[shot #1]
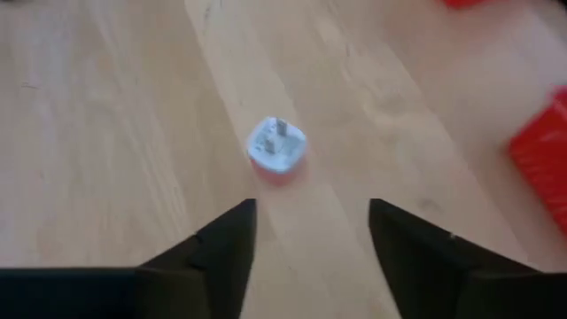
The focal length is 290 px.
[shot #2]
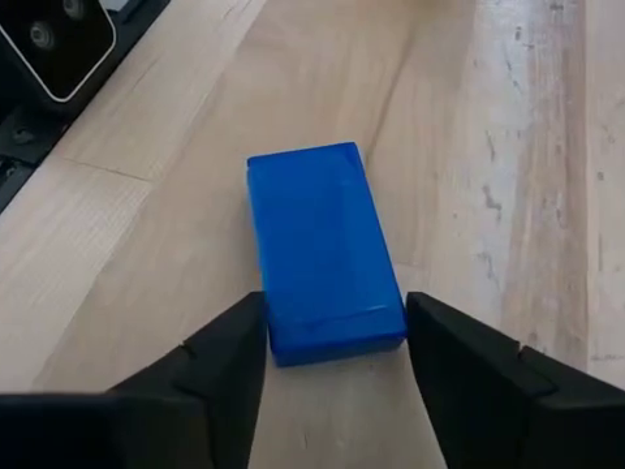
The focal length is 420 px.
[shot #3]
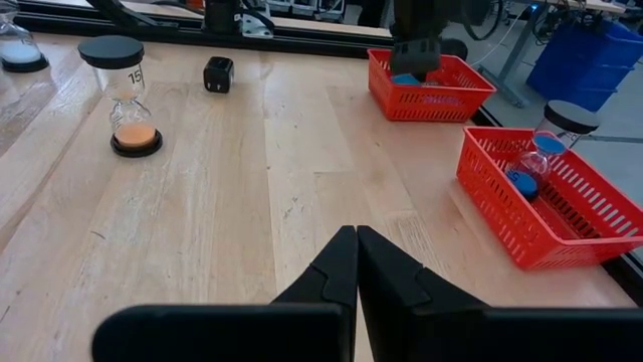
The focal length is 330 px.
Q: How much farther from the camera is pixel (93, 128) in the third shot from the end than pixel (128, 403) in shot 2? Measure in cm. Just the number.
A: 16.8
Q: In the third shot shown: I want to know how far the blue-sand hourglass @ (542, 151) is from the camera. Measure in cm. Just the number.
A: 32.1
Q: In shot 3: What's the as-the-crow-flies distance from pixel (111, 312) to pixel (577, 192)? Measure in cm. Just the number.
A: 41.0
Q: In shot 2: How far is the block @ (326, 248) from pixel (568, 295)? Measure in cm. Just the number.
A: 7.2
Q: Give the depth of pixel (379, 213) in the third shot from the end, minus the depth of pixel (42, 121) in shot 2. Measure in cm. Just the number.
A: -5.6
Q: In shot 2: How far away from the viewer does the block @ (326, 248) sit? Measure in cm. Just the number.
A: 10.7
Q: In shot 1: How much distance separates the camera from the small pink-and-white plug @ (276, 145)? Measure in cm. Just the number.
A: 16.3
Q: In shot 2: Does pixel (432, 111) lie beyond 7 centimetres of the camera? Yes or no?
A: Yes.
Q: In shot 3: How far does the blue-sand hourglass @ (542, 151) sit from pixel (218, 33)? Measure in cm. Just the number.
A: 48.3
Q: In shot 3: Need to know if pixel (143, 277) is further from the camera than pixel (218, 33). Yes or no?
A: No.
